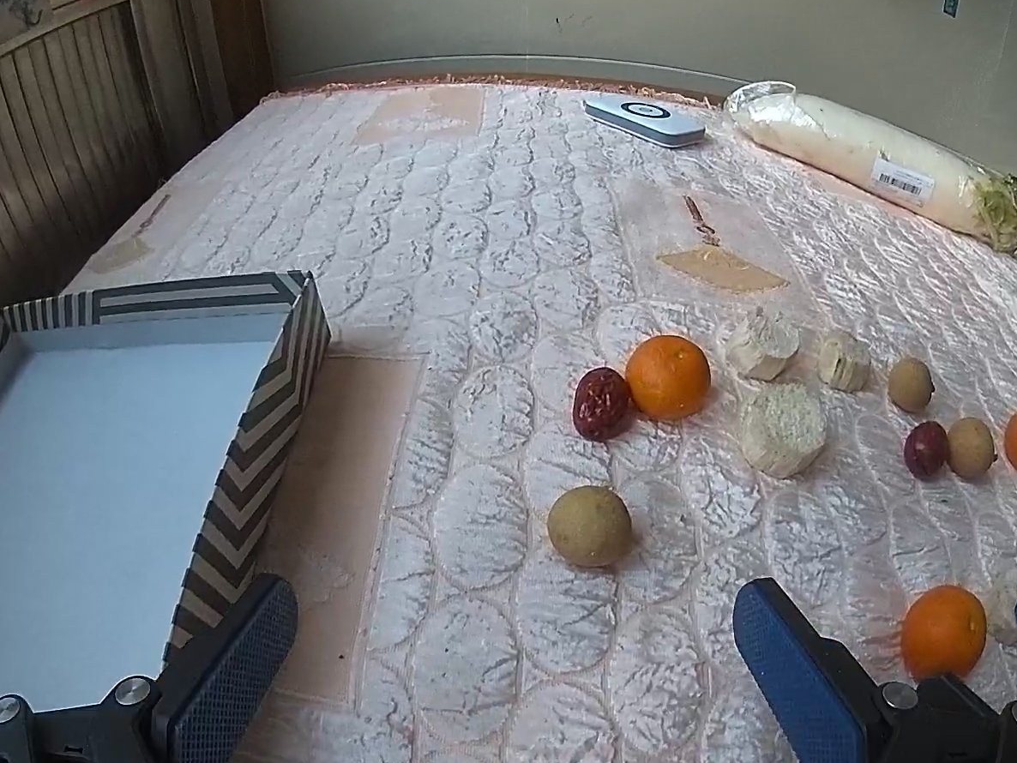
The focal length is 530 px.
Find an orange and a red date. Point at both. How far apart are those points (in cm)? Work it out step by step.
Orange: at (666, 369), depth ≈ 18.1 cm
Red date: at (599, 396), depth ≈ 18.2 cm
Offset across the image ≈ 2.6 cm
Depth offset = 18.2 - 18.1 = 0.1 cm
Straight-line distance = √(offset across the image² + depth offset²) = √(2.6² + 0.1²) = 2.6 cm
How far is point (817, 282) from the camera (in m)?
0.261
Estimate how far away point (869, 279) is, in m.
0.269
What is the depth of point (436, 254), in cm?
25.9
